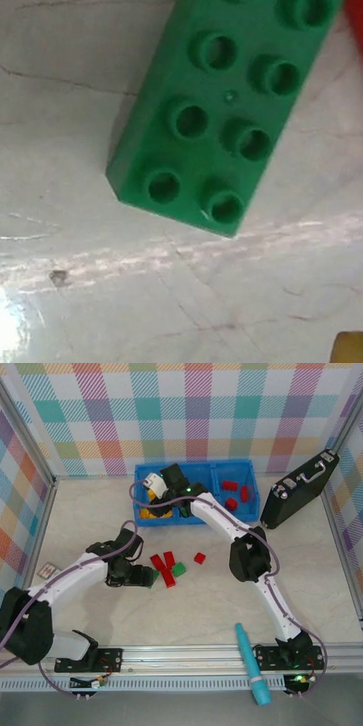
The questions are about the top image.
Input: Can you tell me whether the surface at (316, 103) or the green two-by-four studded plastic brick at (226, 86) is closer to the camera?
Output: The green two-by-four studded plastic brick at (226, 86) is nearer.
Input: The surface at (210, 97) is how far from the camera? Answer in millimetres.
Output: The surface at (210, 97) sits about 128 millimetres away.
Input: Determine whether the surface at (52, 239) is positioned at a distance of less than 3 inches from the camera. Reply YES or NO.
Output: NO
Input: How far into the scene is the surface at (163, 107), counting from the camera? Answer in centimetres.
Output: Estimated at 12.5 centimetres.
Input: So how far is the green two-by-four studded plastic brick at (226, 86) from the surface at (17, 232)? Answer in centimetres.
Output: My estimate is 6.5 centimetres.
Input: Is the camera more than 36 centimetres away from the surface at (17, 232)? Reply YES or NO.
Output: NO
